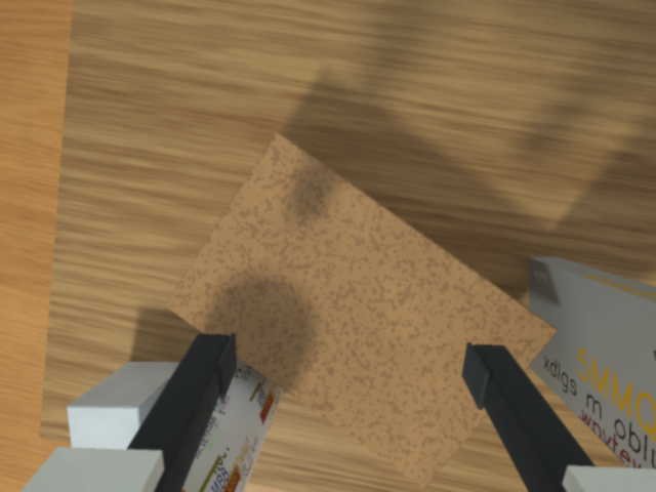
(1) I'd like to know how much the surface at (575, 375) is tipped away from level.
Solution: ~90°
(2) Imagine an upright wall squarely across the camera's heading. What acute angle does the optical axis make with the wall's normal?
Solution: ~82°
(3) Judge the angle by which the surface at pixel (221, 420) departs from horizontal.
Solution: ~90°
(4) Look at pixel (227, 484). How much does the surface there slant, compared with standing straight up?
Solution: ~0°
